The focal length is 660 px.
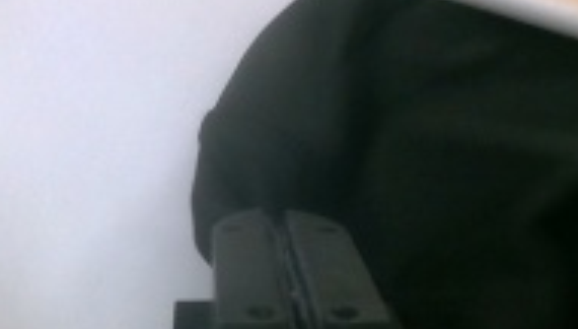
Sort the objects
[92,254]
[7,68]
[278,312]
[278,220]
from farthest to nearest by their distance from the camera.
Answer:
[7,68] > [92,254] > [278,220] > [278,312]

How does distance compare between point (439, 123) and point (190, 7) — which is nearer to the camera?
point (439, 123)

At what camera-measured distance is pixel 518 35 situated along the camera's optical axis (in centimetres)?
22.7

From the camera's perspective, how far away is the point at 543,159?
19.1 centimetres

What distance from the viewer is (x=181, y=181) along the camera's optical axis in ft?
0.64

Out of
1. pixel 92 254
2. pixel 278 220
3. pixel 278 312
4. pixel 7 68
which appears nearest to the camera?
pixel 278 312

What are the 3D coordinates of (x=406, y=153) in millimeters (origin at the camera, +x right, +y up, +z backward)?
(33, 3, -195)

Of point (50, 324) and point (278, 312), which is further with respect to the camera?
point (50, 324)

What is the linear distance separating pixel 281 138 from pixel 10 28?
0.415ft

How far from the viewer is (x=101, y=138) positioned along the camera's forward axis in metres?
0.21

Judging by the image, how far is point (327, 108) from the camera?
0.645 ft

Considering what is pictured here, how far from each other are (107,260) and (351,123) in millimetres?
80

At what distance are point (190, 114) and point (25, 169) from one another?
0.06 meters

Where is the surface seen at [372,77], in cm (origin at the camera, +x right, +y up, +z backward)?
(2.5, 2.7, -21.4)

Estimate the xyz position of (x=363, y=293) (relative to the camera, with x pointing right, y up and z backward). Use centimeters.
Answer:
(0.9, -1.7, -8.5)

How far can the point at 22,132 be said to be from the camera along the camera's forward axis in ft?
0.69

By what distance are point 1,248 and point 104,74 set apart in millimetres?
74

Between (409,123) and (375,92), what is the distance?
0.01m

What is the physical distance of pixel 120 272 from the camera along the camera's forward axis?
175mm

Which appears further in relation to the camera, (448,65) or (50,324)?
(448,65)

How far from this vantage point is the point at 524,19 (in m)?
0.23

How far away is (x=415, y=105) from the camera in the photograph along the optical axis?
0.682ft

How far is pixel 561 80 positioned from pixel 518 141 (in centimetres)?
3.2
